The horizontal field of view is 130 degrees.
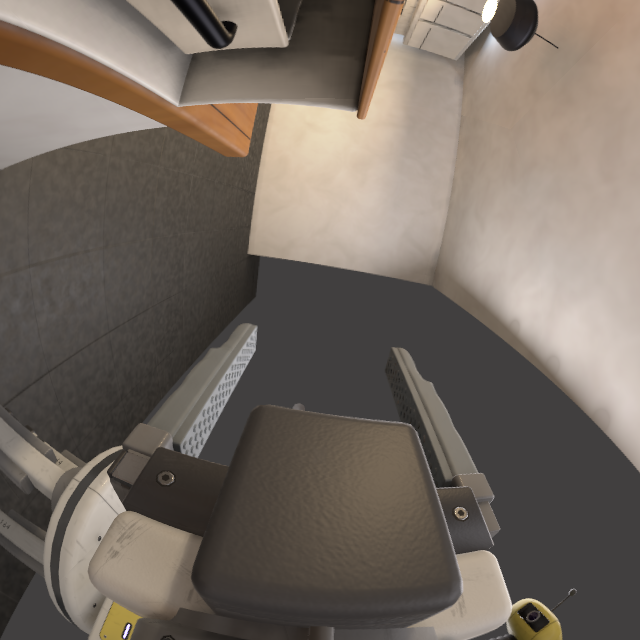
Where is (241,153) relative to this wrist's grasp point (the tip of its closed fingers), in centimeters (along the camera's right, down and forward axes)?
(-13.6, -30.3, 24.6)

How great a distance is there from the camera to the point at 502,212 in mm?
2087

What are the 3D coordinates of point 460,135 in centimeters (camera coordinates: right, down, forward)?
(191.9, -252.0, 294.6)

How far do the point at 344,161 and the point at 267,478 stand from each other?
12.600 ft

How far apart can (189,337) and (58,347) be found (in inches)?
57.59

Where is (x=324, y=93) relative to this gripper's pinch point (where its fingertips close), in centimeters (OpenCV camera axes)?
(0.2, -20.5, 1.4)

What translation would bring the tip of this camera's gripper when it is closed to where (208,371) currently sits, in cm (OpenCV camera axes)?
(-4.7, 0.4, -6.0)

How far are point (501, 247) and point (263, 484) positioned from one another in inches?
107.03

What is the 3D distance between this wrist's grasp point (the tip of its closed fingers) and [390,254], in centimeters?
371.0

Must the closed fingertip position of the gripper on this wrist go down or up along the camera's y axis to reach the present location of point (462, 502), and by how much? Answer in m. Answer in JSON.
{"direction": "down", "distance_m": 0.027}

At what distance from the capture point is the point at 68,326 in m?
0.90

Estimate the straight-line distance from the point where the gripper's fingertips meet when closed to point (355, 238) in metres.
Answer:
3.63

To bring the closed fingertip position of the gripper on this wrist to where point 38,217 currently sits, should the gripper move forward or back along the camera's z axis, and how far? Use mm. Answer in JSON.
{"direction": "forward", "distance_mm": 451}

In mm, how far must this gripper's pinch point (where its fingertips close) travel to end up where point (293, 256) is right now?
3667

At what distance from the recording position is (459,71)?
2608mm

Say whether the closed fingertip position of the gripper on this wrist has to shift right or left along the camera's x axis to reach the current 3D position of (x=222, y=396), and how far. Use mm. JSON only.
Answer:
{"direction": "left", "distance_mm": 42}

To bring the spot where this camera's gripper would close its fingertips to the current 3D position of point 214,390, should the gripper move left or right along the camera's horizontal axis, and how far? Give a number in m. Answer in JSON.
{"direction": "left", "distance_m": 0.042}

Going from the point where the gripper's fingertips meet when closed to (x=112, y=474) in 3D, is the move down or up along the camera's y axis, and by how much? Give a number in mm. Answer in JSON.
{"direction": "down", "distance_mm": 22}

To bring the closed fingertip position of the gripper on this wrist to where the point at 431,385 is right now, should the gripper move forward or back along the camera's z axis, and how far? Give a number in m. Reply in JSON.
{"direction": "back", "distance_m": 0.041}

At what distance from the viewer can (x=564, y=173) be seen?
123.9 centimetres
